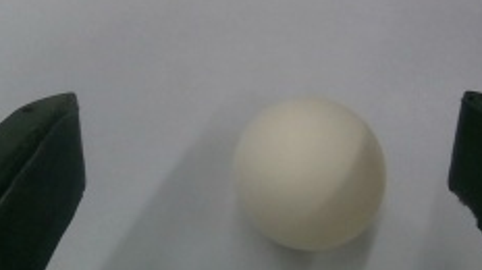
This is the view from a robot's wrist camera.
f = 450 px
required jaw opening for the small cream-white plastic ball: 39 millimetres.
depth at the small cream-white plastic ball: 105 millimetres.
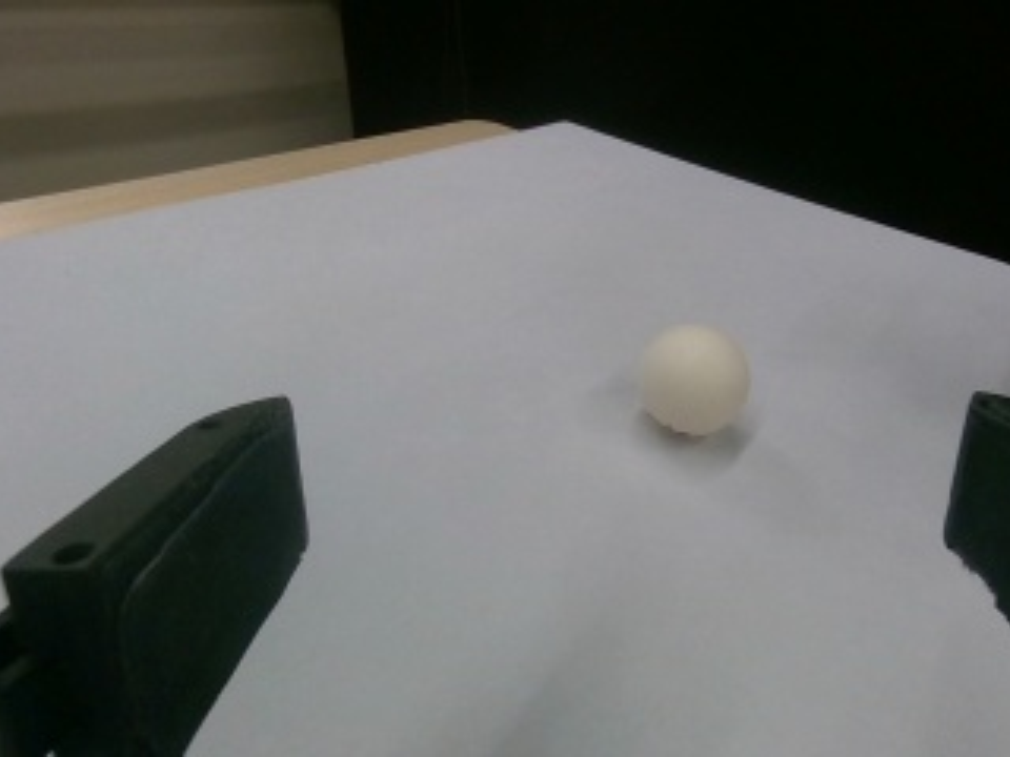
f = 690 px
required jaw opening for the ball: 38 millimetres.
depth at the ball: 231 millimetres.
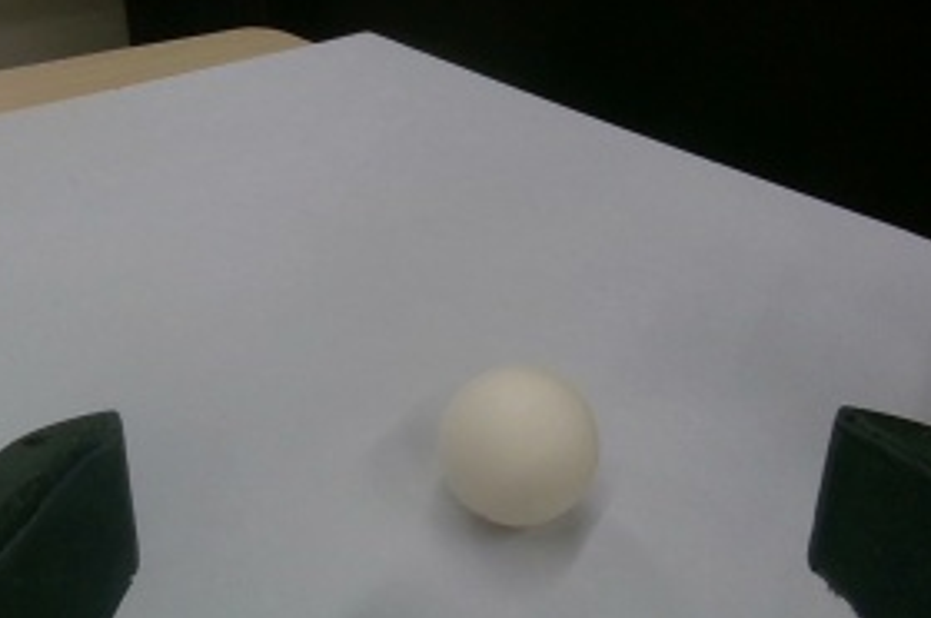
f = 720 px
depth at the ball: 166 millimetres.
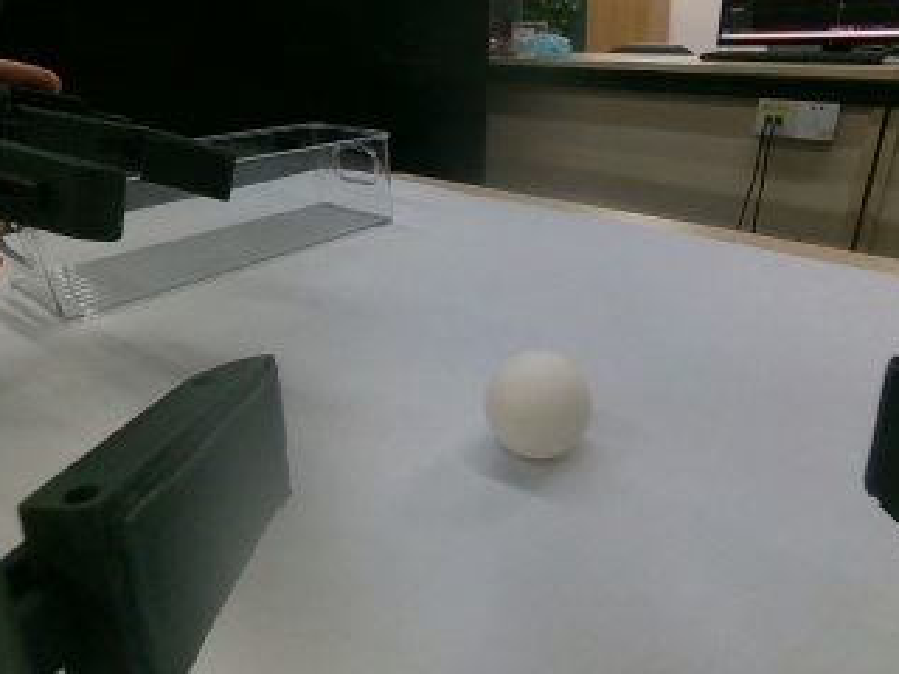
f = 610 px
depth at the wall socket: 1380 millimetres.
